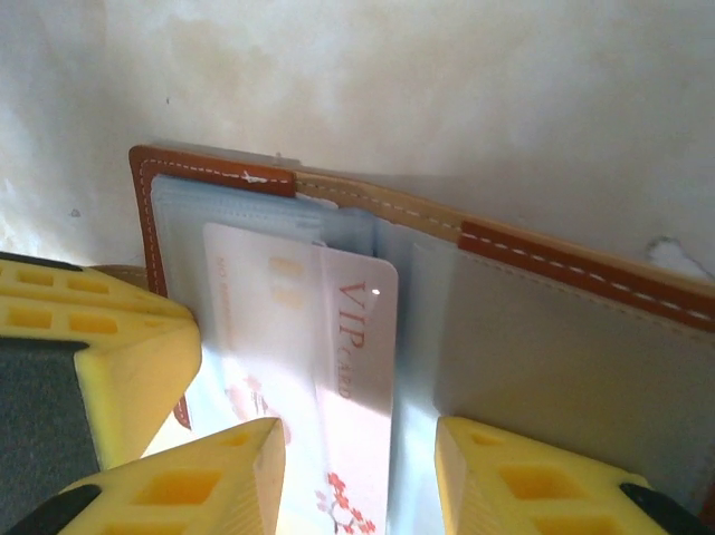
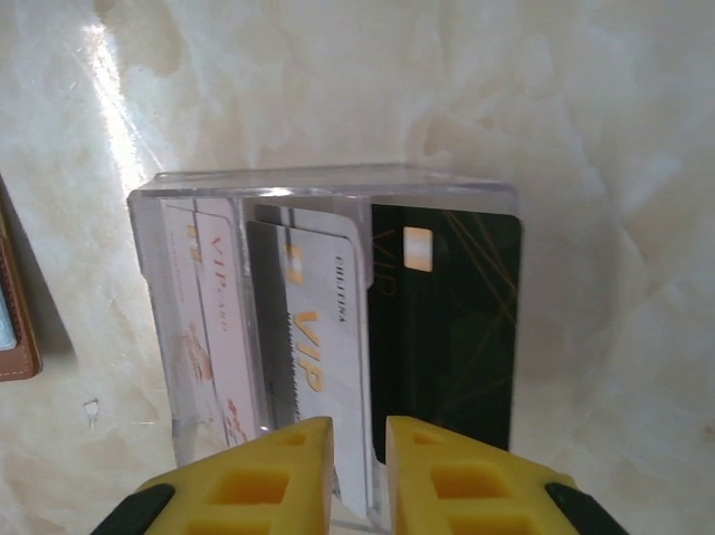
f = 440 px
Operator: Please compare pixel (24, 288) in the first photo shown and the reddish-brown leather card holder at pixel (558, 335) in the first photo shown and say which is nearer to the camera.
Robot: The reddish-brown leather card holder at pixel (558, 335) in the first photo shown.
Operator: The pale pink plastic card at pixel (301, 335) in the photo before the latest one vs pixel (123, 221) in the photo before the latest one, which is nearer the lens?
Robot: The pale pink plastic card at pixel (301, 335) in the photo before the latest one.
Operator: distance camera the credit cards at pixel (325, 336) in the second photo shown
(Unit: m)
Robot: 0.123 m.
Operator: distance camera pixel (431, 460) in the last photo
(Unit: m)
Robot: 0.071 m.
